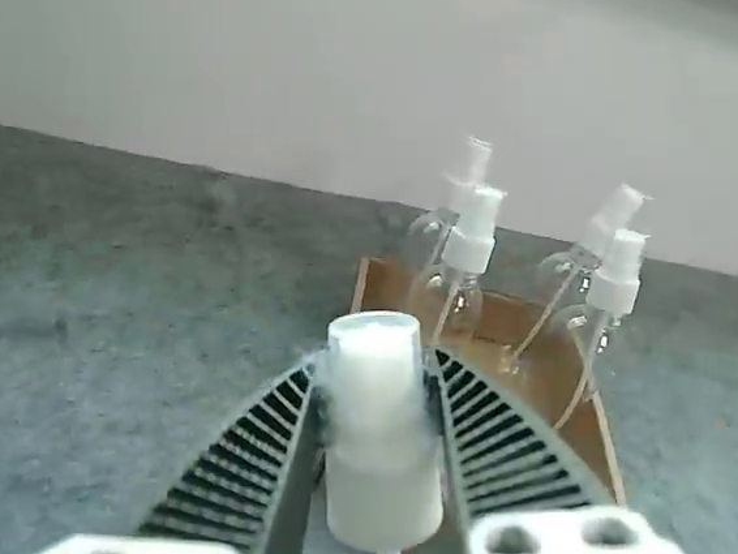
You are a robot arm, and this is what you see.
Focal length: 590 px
**Question:** Which of the two, the spot at [177, 550] or the box seen at [573, 408], is further from the camera? Use a full sentence.
**Answer:** When the spot at [177, 550] and the box seen at [573, 408] are compared by camera distance, the farther is the box seen at [573, 408].

**Question:** Out of the spot at [655, 116] and the spot at [65, 416], which is closer in? Use a full sentence.
**Answer:** Of the spot at [655, 116] and the spot at [65, 416], the camera is closer to the spot at [65, 416].

**Question:** camera to the spot at [507, 33] distance pls
Measure in mm. Use a full sentence.
**Answer:** The image puts the spot at [507, 33] at a depth of 446 millimetres.

**Question:** I want to know how far the spot at [269, 119] is from the camera. Measure in mm. Use a full sentence.
**Answer:** Relative to the camera, the spot at [269, 119] sits at a depth of 473 millimetres.

**Question:** I need to know which is nearer the camera, the spot at [206, 469] or the spot at [655, 284]. Use a full sentence.
**Answer:** Between the spot at [655, 284] and the spot at [206, 469], the nearer to the camera turns out to be the spot at [206, 469].

